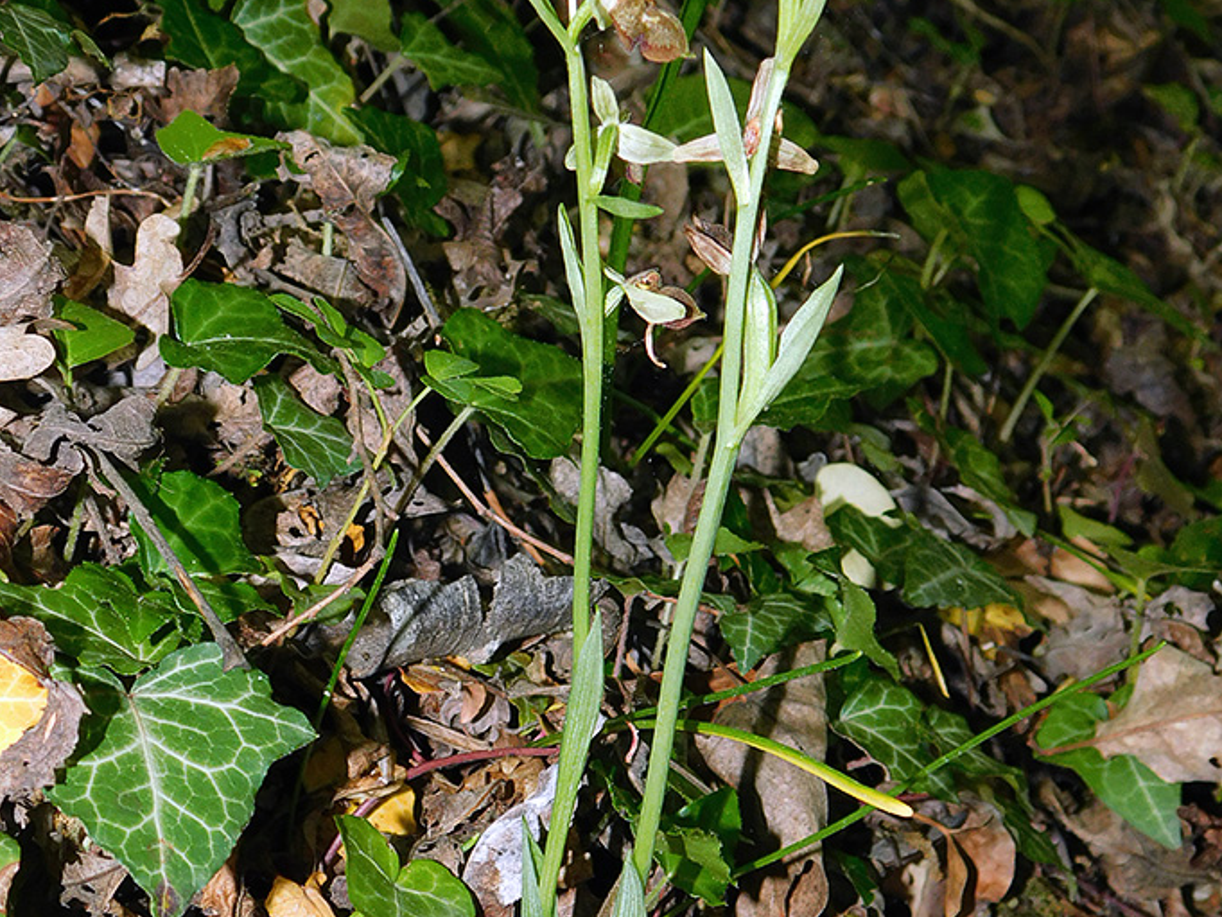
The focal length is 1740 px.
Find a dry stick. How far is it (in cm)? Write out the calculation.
Position in the image: (173, 562)
Edge pixels: (92, 447), (244, 670)
Span in the image = √((244 - 92)² + (670 - 447)²) = 270 px
True span ≈ 6.1 cm
Depth = focal length · true span / span in the image = 1740 · 6.1 / 270 = 39.3 cm
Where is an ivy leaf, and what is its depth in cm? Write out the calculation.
Position in the image: (180, 770)
Edge pixels: (126, 864), (230, 673)
Span in the image = √((230 - 126)² + (864 - 673)²) = 217 px
True span ≈ 4.7 cm
Depth = focal length · true span / span in the image = 1740 · 4.7 / 217 = 37.7 cm
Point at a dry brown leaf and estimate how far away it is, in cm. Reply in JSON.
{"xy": [779, 792], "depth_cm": 46.3}
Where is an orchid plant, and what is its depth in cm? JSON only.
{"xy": [758, 365], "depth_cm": 32.6}
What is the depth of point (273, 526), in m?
0.46
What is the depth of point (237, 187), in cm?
48.9
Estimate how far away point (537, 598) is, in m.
0.45
